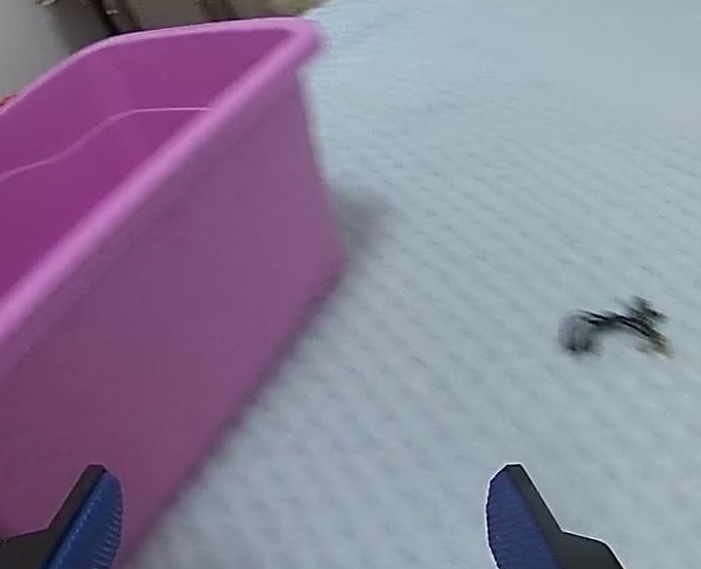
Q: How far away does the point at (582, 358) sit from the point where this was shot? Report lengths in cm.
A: approximately 36.3 cm
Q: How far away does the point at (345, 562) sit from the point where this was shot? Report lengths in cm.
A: approximately 30.5 cm
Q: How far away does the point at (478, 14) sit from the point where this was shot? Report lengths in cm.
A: approximately 76.6 cm
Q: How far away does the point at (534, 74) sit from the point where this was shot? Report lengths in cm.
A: approximately 62.0 cm
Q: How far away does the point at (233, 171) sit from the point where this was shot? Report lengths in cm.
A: approximately 32.0 cm
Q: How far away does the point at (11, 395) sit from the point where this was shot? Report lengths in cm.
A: approximately 22.9 cm
